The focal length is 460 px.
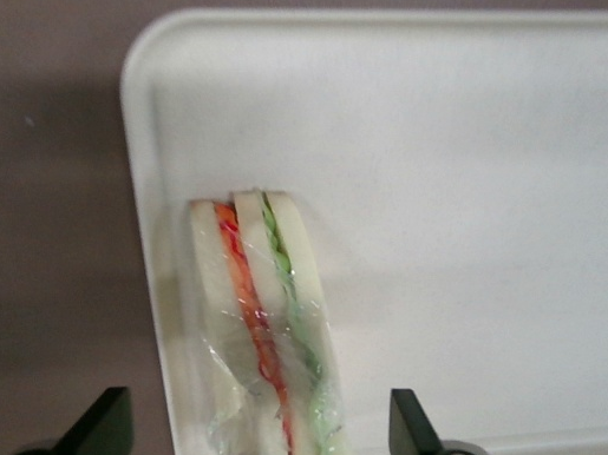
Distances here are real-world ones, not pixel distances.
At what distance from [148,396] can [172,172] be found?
132 millimetres

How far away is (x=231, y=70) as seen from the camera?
7.79 inches

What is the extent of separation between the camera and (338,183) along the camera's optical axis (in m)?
0.221

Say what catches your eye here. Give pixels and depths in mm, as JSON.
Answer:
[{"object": "tray", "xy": [484, 138], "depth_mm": 222}]

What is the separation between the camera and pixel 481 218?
23.7 centimetres

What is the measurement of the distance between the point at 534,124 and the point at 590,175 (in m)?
0.044

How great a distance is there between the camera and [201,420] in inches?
10.03

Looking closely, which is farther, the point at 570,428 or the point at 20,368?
the point at 570,428

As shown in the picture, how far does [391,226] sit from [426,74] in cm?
7.3

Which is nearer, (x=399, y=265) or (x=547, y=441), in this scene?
(x=399, y=265)

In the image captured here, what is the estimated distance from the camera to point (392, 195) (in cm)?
22.6

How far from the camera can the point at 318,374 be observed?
183 mm

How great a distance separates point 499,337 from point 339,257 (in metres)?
0.112

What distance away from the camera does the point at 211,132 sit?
0.672ft

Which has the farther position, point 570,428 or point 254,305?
point 570,428

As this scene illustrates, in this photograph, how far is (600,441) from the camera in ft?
1.004

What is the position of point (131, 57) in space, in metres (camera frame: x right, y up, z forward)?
(-0.071, 0.070, 0.191)

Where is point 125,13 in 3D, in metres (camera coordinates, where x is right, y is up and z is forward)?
(-0.072, 0.087, 0.188)
